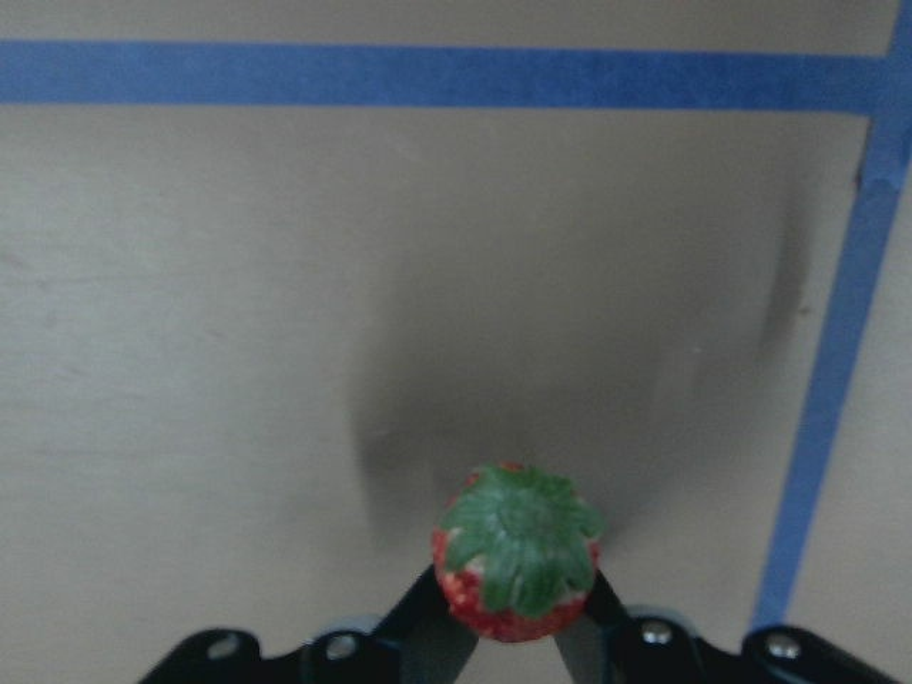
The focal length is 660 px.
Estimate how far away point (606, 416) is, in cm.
15.7
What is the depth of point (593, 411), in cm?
15.6
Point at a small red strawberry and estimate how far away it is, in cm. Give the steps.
Position in the image: (515, 537)
Edges: (498, 640), (529, 467)
Size in pixels = √((529 − 498)² + (640 − 467)²) = 176 px
Actual size ≈ 3.3 cm
Depth = focal length × actual size ÷ size in pixels = 660 × 3.3 ÷ 176 = 12.4 cm
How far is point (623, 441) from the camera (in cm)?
16.0
